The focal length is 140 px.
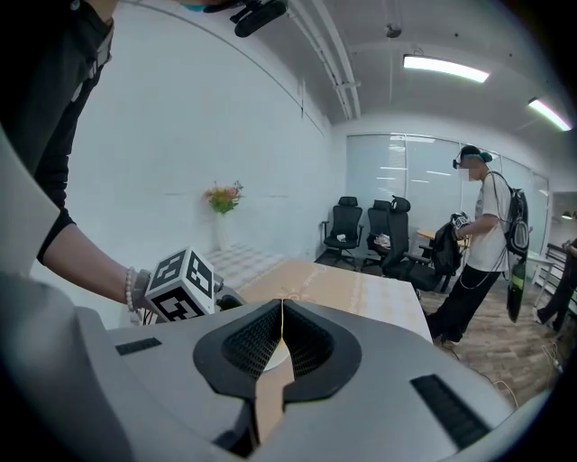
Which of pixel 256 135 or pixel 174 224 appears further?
pixel 256 135

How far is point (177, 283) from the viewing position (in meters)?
0.118

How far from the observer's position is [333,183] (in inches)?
101.00

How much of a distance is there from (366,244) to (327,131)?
7.340 ft

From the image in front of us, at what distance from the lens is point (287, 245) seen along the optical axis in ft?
4.675

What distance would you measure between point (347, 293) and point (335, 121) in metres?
3.171

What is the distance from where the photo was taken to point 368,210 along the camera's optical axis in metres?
2.181

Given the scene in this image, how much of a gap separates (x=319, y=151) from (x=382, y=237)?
171.7 cm

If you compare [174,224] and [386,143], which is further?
[386,143]

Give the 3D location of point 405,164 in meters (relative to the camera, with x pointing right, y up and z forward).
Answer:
(2.131, 1.198, 1.877)

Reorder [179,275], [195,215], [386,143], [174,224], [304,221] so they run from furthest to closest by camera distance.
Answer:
[386,143] → [304,221] → [195,215] → [174,224] → [179,275]

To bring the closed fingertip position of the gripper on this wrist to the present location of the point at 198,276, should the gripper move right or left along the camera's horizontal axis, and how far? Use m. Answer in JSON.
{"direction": "left", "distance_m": 0.109}

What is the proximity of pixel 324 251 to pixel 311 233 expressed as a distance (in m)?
0.926

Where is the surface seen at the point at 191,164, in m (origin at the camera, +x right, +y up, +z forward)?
(-0.478, 0.327, 0.555)

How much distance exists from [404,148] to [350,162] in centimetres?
108.2

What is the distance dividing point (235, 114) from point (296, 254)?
147.8cm

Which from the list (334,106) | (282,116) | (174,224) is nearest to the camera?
(174,224)

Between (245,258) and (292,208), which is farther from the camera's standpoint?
(292,208)

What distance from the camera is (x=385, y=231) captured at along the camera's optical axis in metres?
2.050

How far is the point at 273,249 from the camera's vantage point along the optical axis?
1.233m

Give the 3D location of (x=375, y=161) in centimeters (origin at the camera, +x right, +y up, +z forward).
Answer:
(164.1, 128.7, 213.8)

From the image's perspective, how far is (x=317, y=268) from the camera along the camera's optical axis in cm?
55.5

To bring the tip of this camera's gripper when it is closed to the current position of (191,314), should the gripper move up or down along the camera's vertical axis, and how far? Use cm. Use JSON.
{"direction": "down", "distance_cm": 4.8}

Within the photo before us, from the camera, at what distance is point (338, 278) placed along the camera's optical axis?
47.5cm

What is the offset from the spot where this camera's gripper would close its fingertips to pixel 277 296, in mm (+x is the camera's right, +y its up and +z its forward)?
(-25, -142, 273)

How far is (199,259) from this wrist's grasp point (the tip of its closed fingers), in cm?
13.9

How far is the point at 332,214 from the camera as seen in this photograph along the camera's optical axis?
2.637 m
